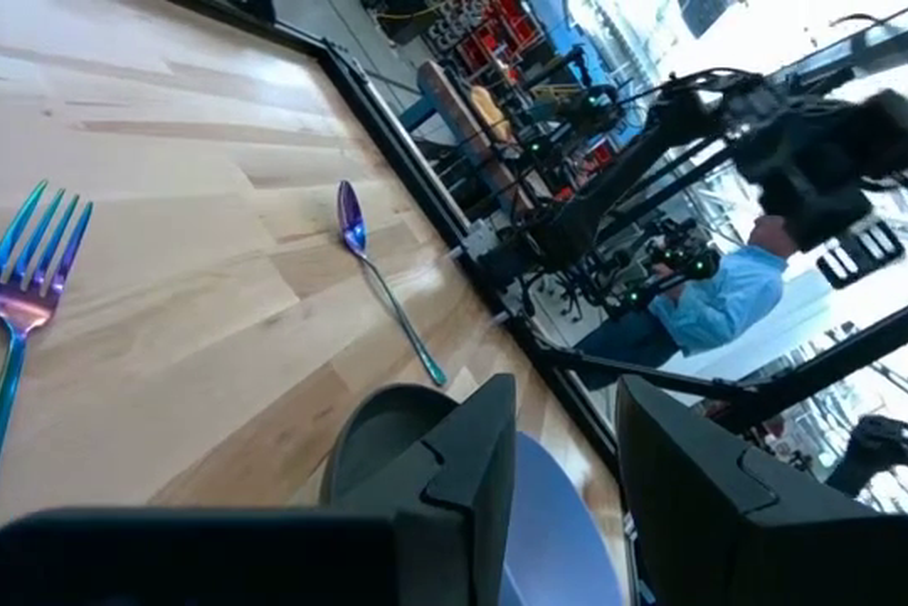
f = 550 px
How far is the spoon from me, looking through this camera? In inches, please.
19.6 inches
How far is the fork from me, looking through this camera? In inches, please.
8.5 inches
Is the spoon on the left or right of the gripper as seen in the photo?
left
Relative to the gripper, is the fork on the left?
yes
